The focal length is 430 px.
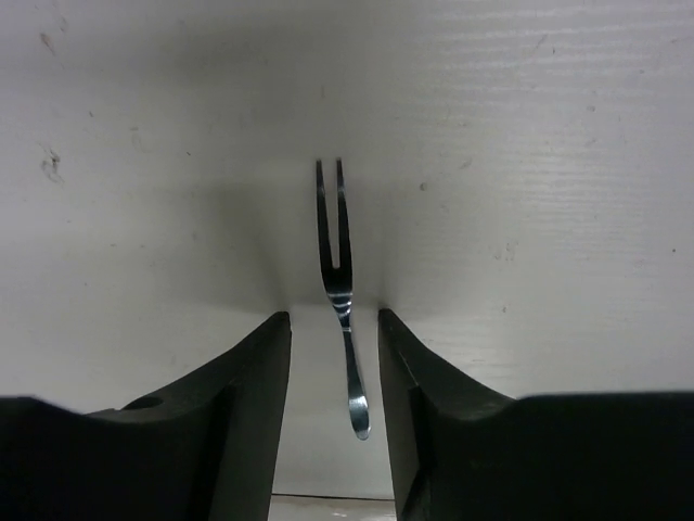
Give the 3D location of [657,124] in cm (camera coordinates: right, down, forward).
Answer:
(7.6, -3.4, 10.5)

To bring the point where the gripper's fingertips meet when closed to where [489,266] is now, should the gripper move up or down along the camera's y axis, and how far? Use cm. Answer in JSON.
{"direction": "up", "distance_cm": 1.8}

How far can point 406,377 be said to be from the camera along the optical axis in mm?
88

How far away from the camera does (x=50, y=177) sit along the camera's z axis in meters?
0.125

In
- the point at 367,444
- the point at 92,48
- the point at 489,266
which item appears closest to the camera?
the point at 92,48

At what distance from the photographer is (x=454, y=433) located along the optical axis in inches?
1.72

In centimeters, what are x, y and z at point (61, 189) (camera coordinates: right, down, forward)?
(-8.6, -2.2, 12.7)

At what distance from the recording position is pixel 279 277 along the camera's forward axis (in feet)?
0.459

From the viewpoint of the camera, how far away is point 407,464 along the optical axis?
78mm

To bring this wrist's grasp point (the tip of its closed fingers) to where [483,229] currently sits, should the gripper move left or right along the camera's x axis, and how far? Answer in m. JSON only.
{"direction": "right", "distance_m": 0.044}

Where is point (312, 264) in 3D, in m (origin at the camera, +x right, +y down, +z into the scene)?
(-0.011, 0.000, 0.136)

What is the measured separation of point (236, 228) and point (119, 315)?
0.206ft

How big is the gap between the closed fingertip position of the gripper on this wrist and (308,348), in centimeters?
1.8

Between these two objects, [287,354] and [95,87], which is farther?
[287,354]

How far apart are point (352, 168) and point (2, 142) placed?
0.327ft

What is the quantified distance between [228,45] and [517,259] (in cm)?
9.9

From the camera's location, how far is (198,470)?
60 mm

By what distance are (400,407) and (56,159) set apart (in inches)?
4.60

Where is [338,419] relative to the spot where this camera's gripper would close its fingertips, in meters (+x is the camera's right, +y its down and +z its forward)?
(0.001, 0.046, 0.031)

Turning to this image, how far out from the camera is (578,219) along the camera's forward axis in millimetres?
121

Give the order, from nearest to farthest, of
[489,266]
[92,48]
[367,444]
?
[92,48] < [489,266] < [367,444]

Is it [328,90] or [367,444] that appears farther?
[367,444]

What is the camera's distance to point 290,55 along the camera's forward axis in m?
0.102

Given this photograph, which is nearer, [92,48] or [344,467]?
[92,48]

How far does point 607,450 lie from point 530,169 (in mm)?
96

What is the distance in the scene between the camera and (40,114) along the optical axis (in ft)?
0.376

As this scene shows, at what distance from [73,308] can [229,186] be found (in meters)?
0.084
